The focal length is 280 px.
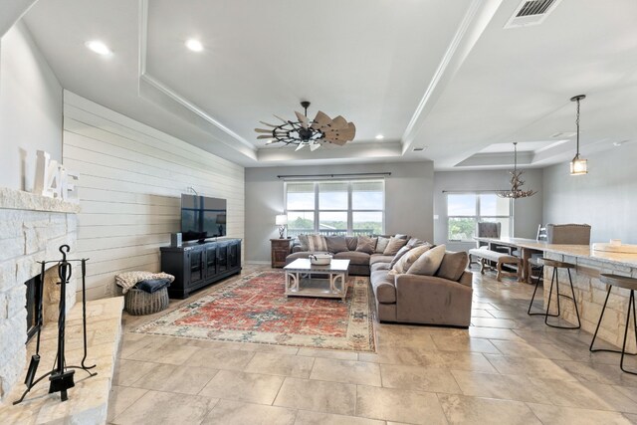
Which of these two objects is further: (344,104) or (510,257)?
(510,257)

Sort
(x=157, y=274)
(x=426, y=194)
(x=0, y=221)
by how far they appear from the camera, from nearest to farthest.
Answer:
(x=0, y=221) < (x=157, y=274) < (x=426, y=194)

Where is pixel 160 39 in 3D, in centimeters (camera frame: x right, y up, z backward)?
(-146, 160, -263)

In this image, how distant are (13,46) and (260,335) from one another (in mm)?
3017

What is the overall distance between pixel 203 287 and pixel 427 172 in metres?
5.47

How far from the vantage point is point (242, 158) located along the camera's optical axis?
6527 mm

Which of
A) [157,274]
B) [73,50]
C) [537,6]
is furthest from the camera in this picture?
[157,274]

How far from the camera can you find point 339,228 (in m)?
7.40

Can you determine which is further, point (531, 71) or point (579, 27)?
point (531, 71)

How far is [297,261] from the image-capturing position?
4879 mm

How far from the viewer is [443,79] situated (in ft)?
9.87

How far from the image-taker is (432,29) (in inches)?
96.2

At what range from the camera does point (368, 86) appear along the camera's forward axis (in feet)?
11.8

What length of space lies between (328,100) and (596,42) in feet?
8.90

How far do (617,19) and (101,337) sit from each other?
4349mm

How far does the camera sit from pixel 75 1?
1.86 meters

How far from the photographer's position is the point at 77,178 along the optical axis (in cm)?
315

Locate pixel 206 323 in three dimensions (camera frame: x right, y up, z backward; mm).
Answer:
(-1281, -1275, -3250)

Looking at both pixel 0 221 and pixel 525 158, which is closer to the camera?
pixel 0 221

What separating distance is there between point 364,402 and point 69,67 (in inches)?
149

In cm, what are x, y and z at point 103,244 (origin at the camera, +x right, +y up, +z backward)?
(-267, -40, -353)

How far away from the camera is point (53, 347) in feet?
6.70

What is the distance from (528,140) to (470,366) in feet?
14.5
